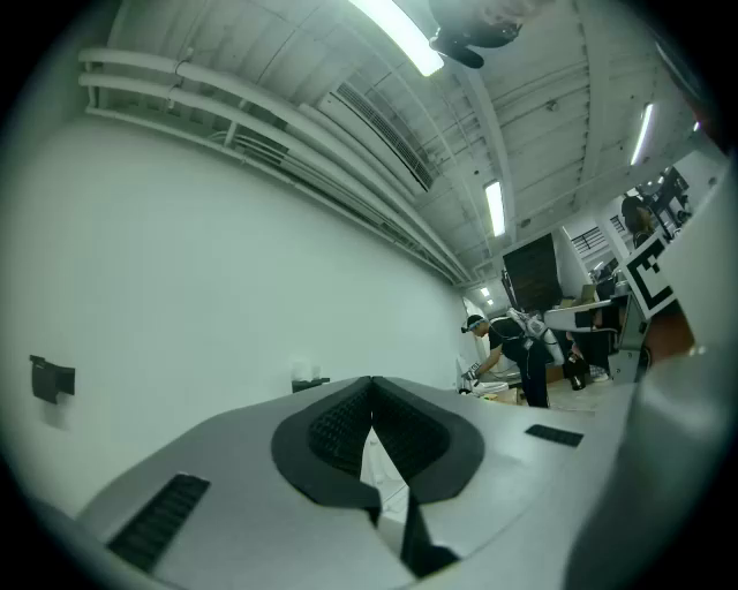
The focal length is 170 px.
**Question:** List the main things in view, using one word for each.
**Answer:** gripper, wall, pipes, lights, ceiling, vent, people, marker

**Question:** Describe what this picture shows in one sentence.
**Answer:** A fisheye view past a gripper's closed black-tipped jaws shows a white-walled room with pipes along the ceiling and a person in dark clothes bending over on the right.

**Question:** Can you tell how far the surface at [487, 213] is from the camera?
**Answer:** 95 inches.

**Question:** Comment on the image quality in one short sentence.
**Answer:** The image is slightly soft with a greenish tint, strong fisheye distortion and dark corners.

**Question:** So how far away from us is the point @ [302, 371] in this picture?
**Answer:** 33 inches.

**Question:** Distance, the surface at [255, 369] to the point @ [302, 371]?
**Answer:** 10 inches.

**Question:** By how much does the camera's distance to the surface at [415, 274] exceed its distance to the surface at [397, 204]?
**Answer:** 33 inches.

